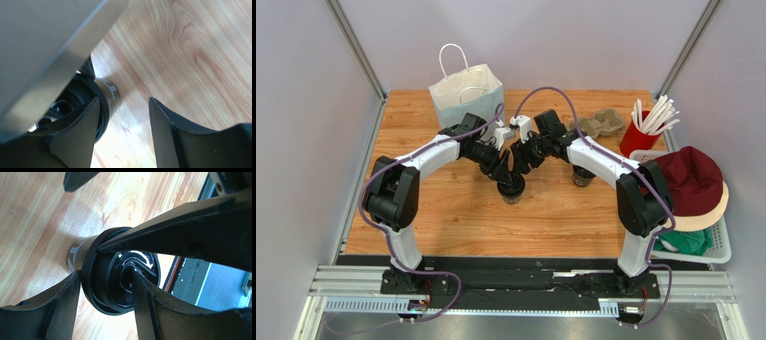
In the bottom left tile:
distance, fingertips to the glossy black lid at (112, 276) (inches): 1.0
